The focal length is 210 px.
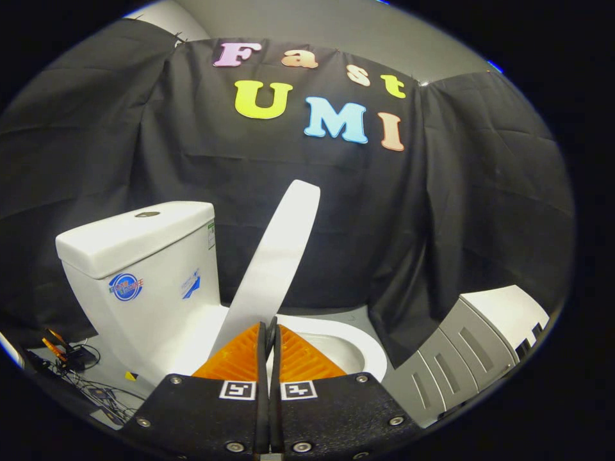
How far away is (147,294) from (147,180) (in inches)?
42.33

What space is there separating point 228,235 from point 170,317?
38.38 inches

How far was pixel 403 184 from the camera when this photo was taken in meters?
1.29

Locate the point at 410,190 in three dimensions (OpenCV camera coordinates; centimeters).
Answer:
(72.1, -31.1, 127.4)

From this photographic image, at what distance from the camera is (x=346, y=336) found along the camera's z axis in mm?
498

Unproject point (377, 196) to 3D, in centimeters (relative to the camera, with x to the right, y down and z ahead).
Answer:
(46.0, -24.8, 128.2)

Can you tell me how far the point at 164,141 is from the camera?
915 mm

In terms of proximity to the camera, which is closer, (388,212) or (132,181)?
(132,181)

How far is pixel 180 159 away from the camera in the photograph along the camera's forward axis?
99.6 cm

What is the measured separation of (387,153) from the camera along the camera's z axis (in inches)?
48.13

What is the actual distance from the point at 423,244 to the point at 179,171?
165.8cm

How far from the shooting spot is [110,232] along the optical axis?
18.4 cm

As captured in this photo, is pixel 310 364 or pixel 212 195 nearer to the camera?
pixel 310 364

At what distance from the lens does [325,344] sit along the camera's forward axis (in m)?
0.51

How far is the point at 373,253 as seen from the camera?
1.39 meters

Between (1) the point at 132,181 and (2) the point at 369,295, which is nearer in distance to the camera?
(1) the point at 132,181

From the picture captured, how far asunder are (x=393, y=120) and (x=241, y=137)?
104.1 cm
